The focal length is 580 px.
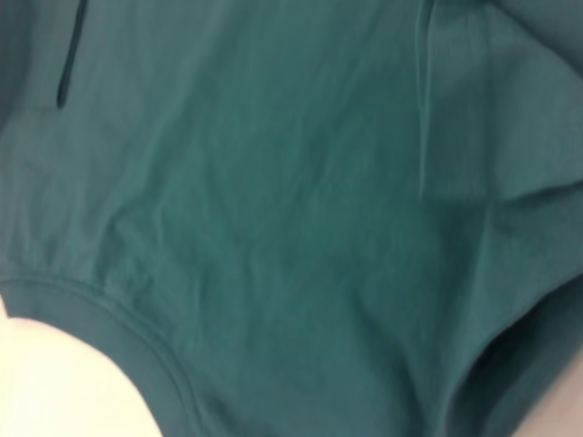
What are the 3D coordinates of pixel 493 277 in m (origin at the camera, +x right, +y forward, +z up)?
(0.073, 0.212, -0.021)

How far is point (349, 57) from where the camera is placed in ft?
0.86

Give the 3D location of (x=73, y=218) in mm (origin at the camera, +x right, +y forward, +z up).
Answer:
(-125, 340, 0)

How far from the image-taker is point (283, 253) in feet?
0.86

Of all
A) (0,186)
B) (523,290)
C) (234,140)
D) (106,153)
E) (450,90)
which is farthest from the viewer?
(0,186)

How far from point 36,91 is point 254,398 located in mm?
250

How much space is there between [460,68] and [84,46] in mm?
238

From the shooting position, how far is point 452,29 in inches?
9.34

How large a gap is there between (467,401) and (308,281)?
80 millimetres

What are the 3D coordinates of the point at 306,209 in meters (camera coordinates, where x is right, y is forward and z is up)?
(0.007, 0.259, 0.004)

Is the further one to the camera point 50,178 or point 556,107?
point 50,178

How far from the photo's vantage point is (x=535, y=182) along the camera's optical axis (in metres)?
0.21

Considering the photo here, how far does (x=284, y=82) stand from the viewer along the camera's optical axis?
27.8 centimetres

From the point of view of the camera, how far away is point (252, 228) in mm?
273

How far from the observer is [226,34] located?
303 millimetres

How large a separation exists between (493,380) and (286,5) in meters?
0.19

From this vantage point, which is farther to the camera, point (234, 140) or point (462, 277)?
point (234, 140)

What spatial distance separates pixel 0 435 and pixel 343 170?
10.04 inches

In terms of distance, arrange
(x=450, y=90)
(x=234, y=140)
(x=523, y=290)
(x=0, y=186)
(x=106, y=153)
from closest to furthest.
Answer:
1. (x=523, y=290)
2. (x=450, y=90)
3. (x=234, y=140)
4. (x=106, y=153)
5. (x=0, y=186)

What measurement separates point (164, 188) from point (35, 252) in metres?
0.10

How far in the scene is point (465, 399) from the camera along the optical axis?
21.1 cm

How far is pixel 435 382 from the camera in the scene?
0.716 feet

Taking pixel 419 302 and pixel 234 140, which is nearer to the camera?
pixel 419 302
